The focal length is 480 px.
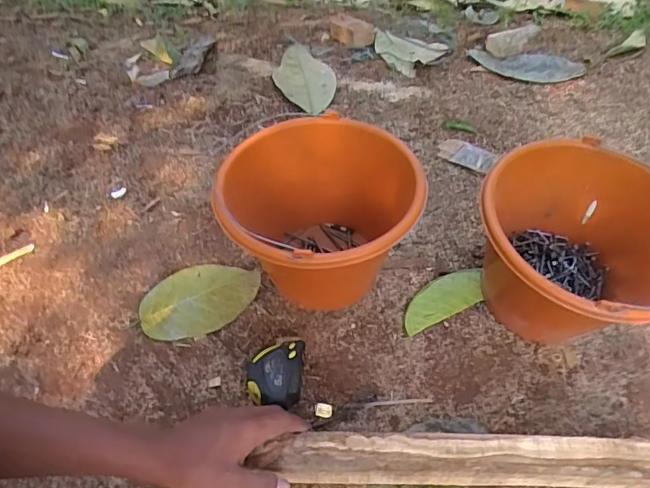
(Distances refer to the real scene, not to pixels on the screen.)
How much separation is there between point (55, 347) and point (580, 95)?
102.4 centimetres

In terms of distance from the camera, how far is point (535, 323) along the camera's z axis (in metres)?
0.611

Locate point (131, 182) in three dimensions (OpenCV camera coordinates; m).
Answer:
(-0.324, -0.101, 0.815)

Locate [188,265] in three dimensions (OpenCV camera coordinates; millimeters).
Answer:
(-196, 31, 699)

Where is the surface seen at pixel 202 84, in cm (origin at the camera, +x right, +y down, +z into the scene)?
(-25.0, -32.4, 100.4)

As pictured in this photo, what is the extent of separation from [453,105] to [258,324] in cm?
60.7

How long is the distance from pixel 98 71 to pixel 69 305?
62.7cm

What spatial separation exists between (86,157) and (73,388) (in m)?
0.442

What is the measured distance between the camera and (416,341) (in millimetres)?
621

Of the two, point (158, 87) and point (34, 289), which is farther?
point (158, 87)

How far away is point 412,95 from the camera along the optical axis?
975 millimetres

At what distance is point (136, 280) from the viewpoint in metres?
0.689

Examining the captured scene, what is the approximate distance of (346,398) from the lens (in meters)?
0.577

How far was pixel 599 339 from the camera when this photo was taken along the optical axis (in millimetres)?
624

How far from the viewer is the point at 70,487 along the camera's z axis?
513 mm

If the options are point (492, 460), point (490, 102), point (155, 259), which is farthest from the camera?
point (490, 102)

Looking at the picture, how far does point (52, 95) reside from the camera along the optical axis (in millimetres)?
996

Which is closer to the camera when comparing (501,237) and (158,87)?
(501,237)

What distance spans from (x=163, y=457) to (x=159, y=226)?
0.423m

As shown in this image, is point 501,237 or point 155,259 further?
point 155,259

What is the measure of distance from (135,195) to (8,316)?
0.840 ft

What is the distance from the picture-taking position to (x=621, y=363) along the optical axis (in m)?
0.602

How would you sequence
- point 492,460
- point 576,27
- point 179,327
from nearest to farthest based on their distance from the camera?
point 492,460 → point 179,327 → point 576,27
